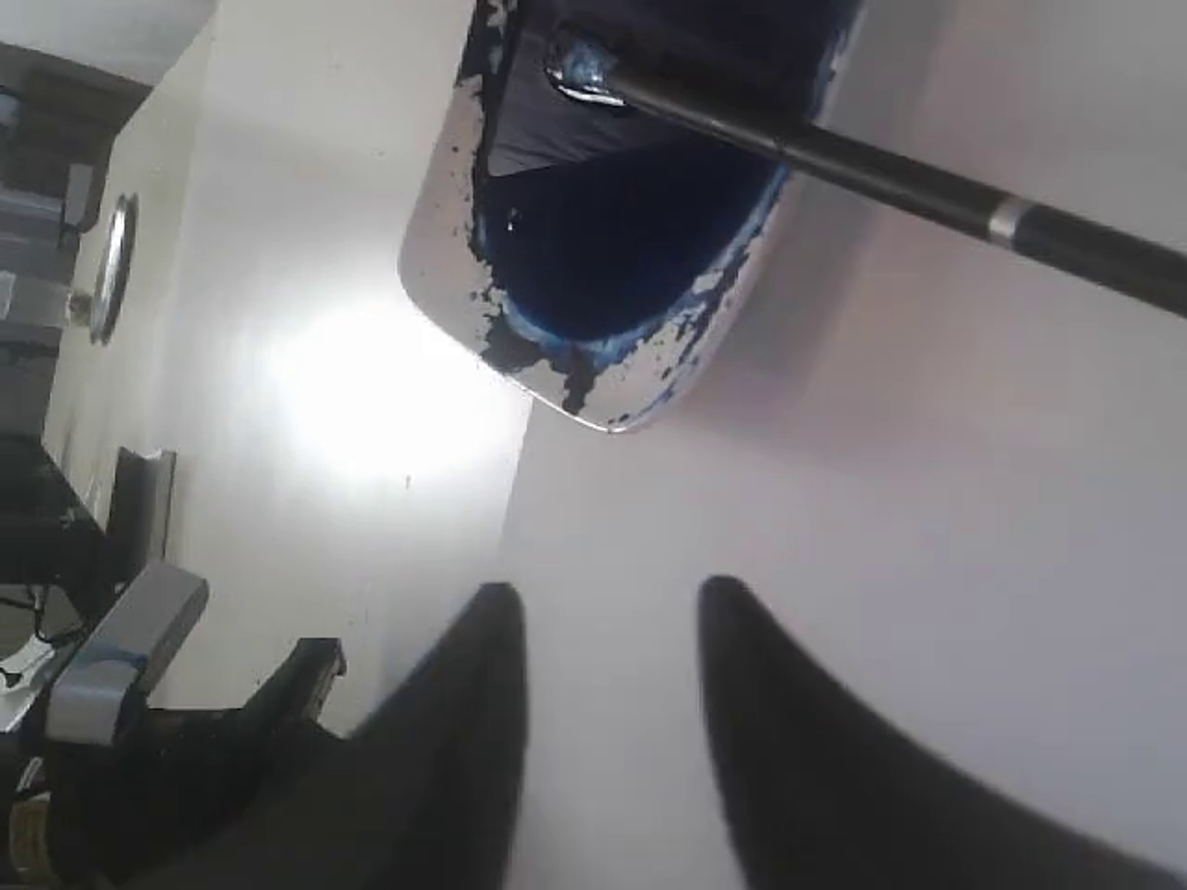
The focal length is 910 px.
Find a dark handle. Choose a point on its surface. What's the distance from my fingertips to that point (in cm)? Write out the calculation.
Where the fingertips would meet: pixel (603, 660), depth ≈ 12.0 cm
Dark handle: pixel (1069, 241), depth ≈ 15.8 cm
Forward = object depth - fingertip depth = 15.8 - 12.0 = 3.8 cm
Right of the fingertips ≈ 8.0 cm
Down from the fingertips ≈ -6.2 cm
Total distance = sqrt(forward^2 + right^2 + down^2) = sqrt(3.8^2 + 8.0^2 + (-6.2)^2) = 10.8 cm
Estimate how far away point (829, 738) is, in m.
0.078
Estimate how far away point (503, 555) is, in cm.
36.3
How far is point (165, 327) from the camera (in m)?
1.071
